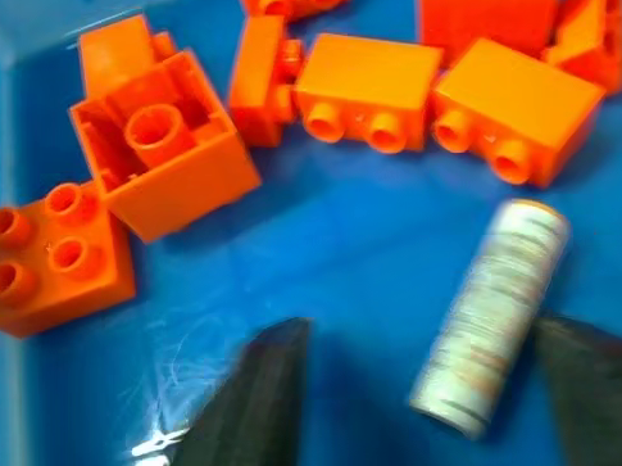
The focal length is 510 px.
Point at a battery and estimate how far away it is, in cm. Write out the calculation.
Location: (489, 317)
Endpoints: (456, 297), (528, 331)
Apparent size = √((528 - 456)² + (331 - 297)²) = 80 px
Real size ≈ 1.5 cm
Depth = focal length · real size / apparent size = 510 · 1.5 / 80 = 9.6 cm
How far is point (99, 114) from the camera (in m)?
0.117
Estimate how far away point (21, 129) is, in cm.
14.7
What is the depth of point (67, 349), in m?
0.117
